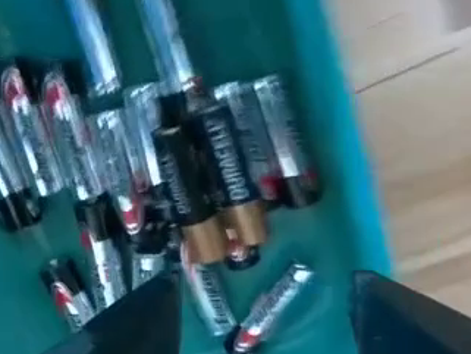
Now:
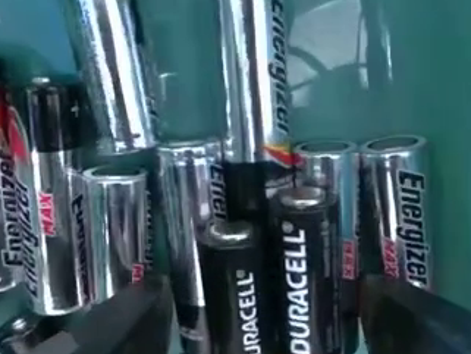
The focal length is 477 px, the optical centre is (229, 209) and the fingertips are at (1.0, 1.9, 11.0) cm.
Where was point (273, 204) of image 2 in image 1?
[195, 115]
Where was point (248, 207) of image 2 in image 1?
[180, 119]
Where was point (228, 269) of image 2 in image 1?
[168, 147]
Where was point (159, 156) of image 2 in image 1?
[123, 96]
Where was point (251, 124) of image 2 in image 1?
[172, 72]
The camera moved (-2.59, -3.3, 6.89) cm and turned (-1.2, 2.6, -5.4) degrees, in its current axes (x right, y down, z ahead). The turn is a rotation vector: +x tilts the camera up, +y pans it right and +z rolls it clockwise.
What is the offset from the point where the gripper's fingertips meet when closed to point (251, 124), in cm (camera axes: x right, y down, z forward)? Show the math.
In image 1: (172, 72)
Lens distortion: small
Corrected for the turn = (172, 72) rotated by (1.2, -2.6, 5.4) degrees = (163, 54)
Shift in x = 163 - 251 = -88 px
Pixels from centre = 163 - 229 = -66 px
Depth = (focal length · move right - pixels from centre · move ahead) / shift = (477 · (-2.59) - (-66) · 6.89) / (-88) = (-1235.43 - (-454.74)) / (-88) = -780.69 / (-88) = 8.9 cm
Right of the camera = (x - centre x) · depth / focal length = (251 - 229) · 8.9 / 477 = 0.4 cm
Down from the camera = (y - centre y) · depth / focal length = (124 - 209) · 8.9 / 477 = -1.6 cm
From the fingertips = (right, down, depth) - fingertips = (0.4, -1.6, 8.9) - (1.0, 1.9, 11.0) = (-0.6, -3.5, -2.1) cm
Is that point where the fingertips would close? no
